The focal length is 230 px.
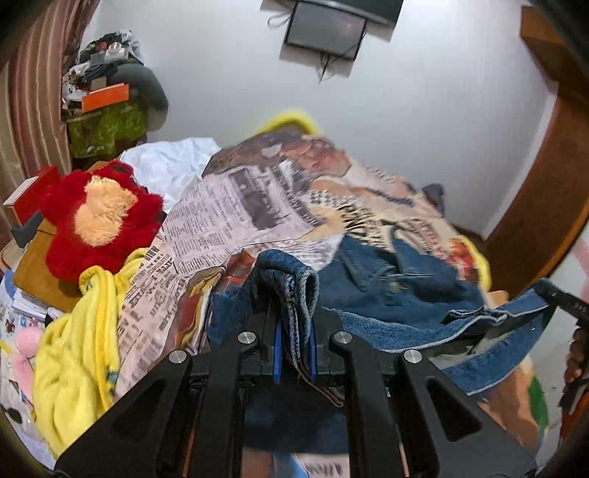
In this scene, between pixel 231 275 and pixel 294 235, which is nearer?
pixel 231 275

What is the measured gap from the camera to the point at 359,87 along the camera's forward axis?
1110 mm

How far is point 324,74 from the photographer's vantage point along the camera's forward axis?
1072 millimetres

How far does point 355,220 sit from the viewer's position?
1.478ft

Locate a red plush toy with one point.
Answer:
(96, 217)

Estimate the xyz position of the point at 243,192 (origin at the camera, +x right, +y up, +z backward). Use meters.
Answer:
(-0.114, 0.096, -0.480)

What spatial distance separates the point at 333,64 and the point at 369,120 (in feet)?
1.397

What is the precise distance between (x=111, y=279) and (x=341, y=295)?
0.343 metres

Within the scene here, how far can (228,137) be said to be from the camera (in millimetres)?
1349

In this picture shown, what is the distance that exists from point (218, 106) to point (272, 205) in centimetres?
111.9

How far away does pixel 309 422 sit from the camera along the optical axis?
5.50 inches

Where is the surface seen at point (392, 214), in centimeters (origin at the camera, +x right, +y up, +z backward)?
(22.2, 5.0, -48.6)

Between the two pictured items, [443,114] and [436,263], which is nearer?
[436,263]

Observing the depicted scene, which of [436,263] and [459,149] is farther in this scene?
[459,149]

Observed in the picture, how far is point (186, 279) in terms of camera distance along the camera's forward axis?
28.2 cm

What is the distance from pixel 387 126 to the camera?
1.262 metres

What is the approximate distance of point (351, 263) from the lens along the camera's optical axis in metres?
0.313

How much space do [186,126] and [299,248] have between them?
1.387 m
